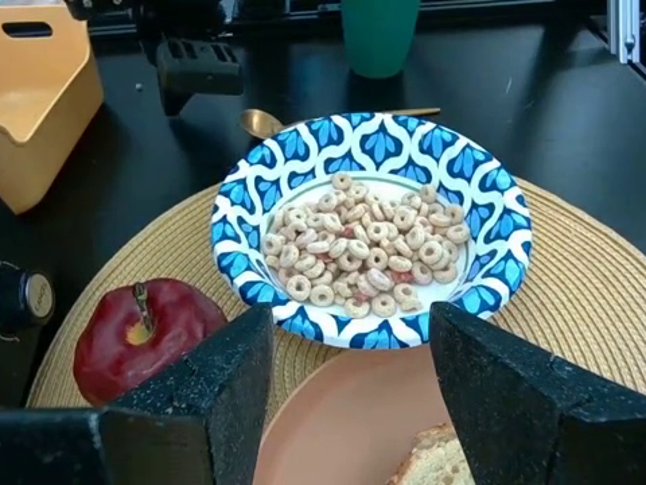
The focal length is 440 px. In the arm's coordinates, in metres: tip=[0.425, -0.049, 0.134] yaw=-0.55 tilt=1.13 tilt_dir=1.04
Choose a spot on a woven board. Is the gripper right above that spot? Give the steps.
Woven board: pixel (596, 307)
Going straight down, the gripper lands at: (348, 481)
Gap right in the picture ≈ 0.149 m
Gap up in the picture ≈ 0.089 m
Picture right, in the arm's axes = (cos(yaw), sin(yaw)) = (cos(-0.55), sin(-0.55)) = (0.853, -0.523)
Picture up, in the arm's axes = (-sin(yaw), cos(yaw)) = (0.523, 0.853)
Move = gap right × picture right + gap up × picture up = 0.149 × (0.853, -0.523) + 0.089 × (0.523, 0.853) = (0.174, -0.002) m
Target = tip + move = (0.425, -0.049) + (0.174, -0.002) = (0.599, -0.051) m
Distance to move = √(0.174² + (-0.002)²) = 0.174 m
Lined up (within 0.02 m)? 0.174 ≥ 0.02, so no
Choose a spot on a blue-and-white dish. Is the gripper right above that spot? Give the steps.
Blue-and-white dish: pixel (399, 152)
Going straight down, the gripper lands at: (348, 481)
Gap right in the picture ≈ 0.047 m
Gap up in the picture ≈ 0.202 m
Picture right, in the arm's axes = (cos(yaw), sin(yaw)) = (cos(-0.55), sin(-0.55)) = (0.853, -0.523)
Picture up, in the arm's axes = (-sin(yaw), cos(yaw)) = (0.523, 0.853)
Move = gap right × picture right + gap up × picture up = 0.047 × (0.853, -0.523) + 0.202 × (0.523, 0.853) = (0.146, 0.148) m
Target = tip + move = (0.425, -0.049) + (0.146, 0.148) = (0.571, 0.099) m
Distance to move = √(0.146² + 0.148²) = 0.208 m
Lined up (within 0.02 m)? 0.208 ≥ 0.02, so no
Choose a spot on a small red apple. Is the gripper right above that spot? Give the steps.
Small red apple: pixel (154, 318)
Going straight down, the gripper lands at: (348, 481)
Gap right in the picture ≈ -0.075 m
Gap up in the picture ≈ 0.038 m
Picture right, in the arm's axes = (cos(yaw), sin(yaw)) = (cos(-0.55), sin(-0.55)) = (0.853, -0.523)
Picture up, in the arm's axes = (-sin(yaw), cos(yaw)) = (0.523, 0.853)
Move = gap right × picture right + gap up × picture up = -0.075 × (0.853, -0.523) + 0.038 × (0.523, 0.853) = (-0.044, 0.072) m
Target = tip + move = (0.425, -0.049) + (-0.044, 0.072) = (0.381, 0.023) m
Distance to move = √((-0.044)² + 0.072²) = 0.084 m
Lined up (within 0.02 m)? 0.084 ≥ 0.02, so no
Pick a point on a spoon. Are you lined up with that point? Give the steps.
Spoon: pixel (259, 121)
Going straight down, the gripper lands at: (348, 481)
Gap right in the picture ≈ -0.061 m
Gap up in the picture ≈ 0.276 m
Picture right, in the arm's axes = (cos(yaw), sin(yaw)) = (cos(-0.55), sin(-0.55)) = (0.853, -0.523)
Picture up, in the arm's axes = (-sin(yaw), cos(yaw)) = (0.523, 0.853)
Move = gap right × picture right + gap up × picture up = -0.061 × (0.853, -0.523) + 0.276 × (0.523, 0.853) = (0.092, 0.267) m
Target = tip + move = (0.425, -0.049) + (0.092, 0.267) = (0.517, 0.218) m
Distance to move = √(0.092² + 0.267²) = 0.282 m
Lined up (within 0.02 m)? 0.282 ≥ 0.02, so no
